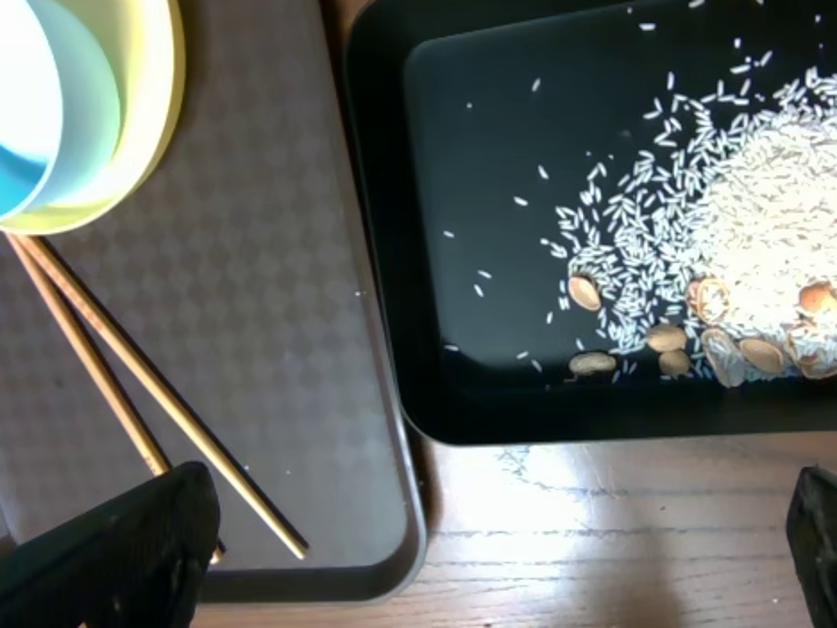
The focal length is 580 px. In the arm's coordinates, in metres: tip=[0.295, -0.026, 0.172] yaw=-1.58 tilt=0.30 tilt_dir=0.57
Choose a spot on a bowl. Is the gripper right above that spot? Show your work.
Bowl: pixel (129, 13)
Where the gripper would land: (563, 310)
Gap right in the image ≈ -0.209 m
Gap up in the image ≈ 0.138 m
Image right, in the arm's axes = (cos(yaw), sin(yaw)) = (cos(-1.58), sin(-1.58)) = (-0.009, -1.000)
Image up, in the arm's axes = (-sin(yaw), cos(yaw)) = (1.000, -0.009)
Move = gap right * image right + gap up * image up = -0.209 * (-0.009, -1.000) + 0.138 * (1.000, -0.009) = (0.140, 0.208) m
New position = tip + move = (0.295, -0.026) + (0.140, 0.208) = (0.435, 0.182) m
Distance to move = sqrt(0.140^2 + 0.208^2) = 0.251 m
Lined up (within 0.02 m)? 0.251 >= 0.02, so no
